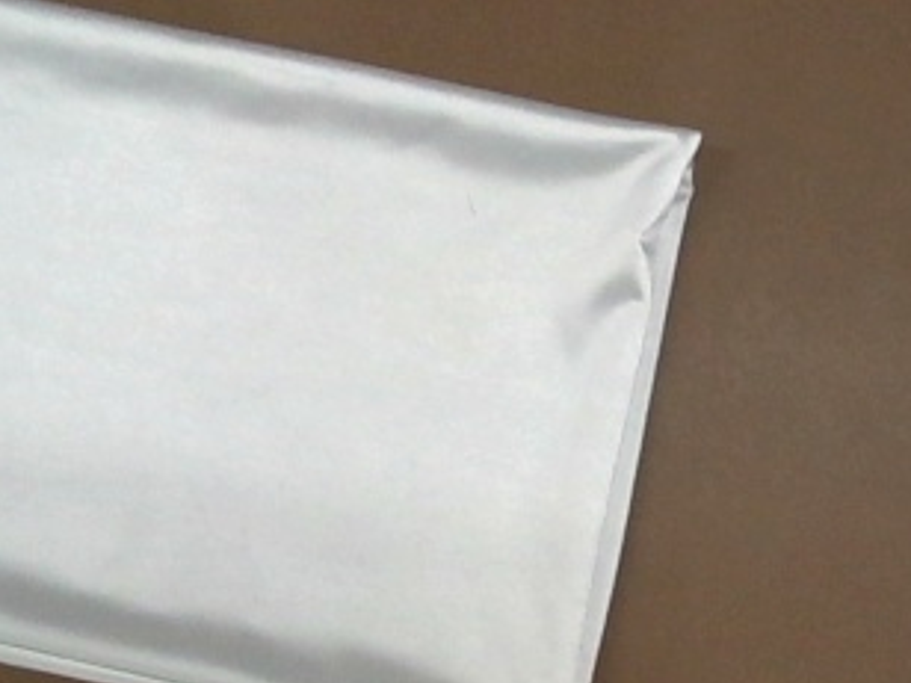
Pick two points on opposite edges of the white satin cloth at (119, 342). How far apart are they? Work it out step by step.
True size ≈ 35.0 cm
Opposite edges: (54, 672), (181, 34)
Size in pixels = sqrt((181 - 54)^2 + (672 - 34)^2) = 651 px
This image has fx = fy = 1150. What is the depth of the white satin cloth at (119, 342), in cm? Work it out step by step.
Distance from the camera = focal length * true size / size in pixels = 1150 * 35.0 / 651 = 61.8 cm
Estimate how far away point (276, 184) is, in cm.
61.4
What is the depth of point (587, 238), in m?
0.61
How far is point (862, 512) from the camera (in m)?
0.62
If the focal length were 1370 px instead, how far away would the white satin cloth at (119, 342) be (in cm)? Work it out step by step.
Distance from the camera = focal length * true size / size in pixels = 1370 * 35.0 / 651 = 73.7 cm
